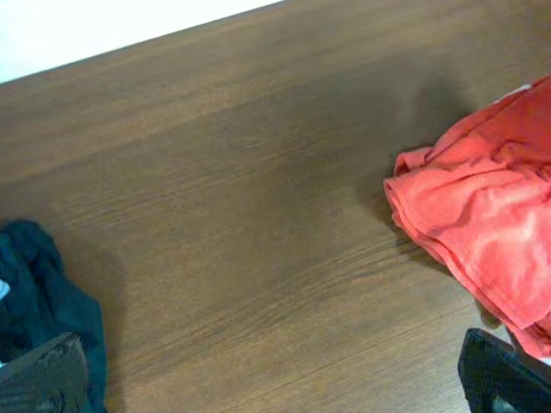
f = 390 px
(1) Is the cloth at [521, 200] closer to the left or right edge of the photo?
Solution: Right.
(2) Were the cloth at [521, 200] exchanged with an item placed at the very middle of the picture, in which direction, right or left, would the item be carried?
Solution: Right.
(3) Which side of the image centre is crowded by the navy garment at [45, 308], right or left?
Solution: Left.
